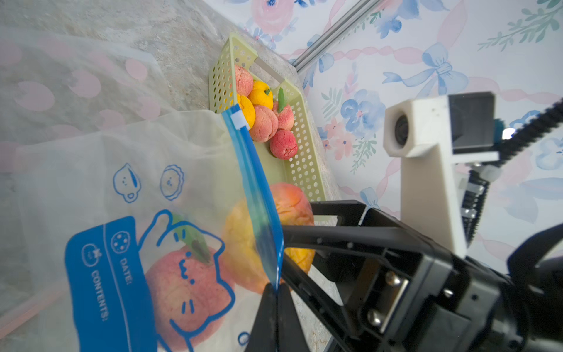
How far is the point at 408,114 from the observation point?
0.11 meters

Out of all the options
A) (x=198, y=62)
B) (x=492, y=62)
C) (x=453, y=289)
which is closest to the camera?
(x=453, y=289)

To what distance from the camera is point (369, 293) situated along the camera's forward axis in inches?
4.05

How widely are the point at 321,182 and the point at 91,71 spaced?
36.0cm

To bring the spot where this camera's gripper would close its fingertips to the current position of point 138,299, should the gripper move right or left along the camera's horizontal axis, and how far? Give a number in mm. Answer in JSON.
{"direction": "left", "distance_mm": 104}

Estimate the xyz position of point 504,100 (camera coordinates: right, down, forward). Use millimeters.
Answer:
(548, -178, 477)

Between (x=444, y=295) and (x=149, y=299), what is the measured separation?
18.4 cm

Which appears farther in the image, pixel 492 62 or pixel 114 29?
pixel 492 62

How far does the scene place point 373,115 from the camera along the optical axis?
64.5 cm

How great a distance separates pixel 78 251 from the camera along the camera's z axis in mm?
156

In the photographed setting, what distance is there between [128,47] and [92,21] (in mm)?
41

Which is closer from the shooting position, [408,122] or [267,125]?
[408,122]

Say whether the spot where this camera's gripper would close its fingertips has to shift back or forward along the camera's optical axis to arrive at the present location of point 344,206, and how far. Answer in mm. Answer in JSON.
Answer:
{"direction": "forward", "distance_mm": 56}

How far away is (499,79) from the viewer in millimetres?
480

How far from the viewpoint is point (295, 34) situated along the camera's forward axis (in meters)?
0.64

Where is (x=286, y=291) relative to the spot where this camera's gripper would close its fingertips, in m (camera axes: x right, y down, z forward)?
(0.004, -0.005, -0.010)

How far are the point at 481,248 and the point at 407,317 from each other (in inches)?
24.92

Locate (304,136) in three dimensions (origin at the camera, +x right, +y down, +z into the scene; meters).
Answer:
(0.061, -0.088, 0.445)

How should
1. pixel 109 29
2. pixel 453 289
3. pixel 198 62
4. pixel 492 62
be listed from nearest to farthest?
pixel 453 289, pixel 109 29, pixel 198 62, pixel 492 62

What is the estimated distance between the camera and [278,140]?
1.393 ft

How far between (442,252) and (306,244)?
0.209ft

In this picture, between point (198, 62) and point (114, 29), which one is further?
point (198, 62)

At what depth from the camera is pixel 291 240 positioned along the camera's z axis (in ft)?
0.36

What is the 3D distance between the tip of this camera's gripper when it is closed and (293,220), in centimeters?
4.6

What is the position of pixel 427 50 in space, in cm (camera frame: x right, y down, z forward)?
(42.2, -33.5, 55.3)

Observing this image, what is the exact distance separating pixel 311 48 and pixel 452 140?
0.75m

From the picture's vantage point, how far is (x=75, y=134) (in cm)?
19.4
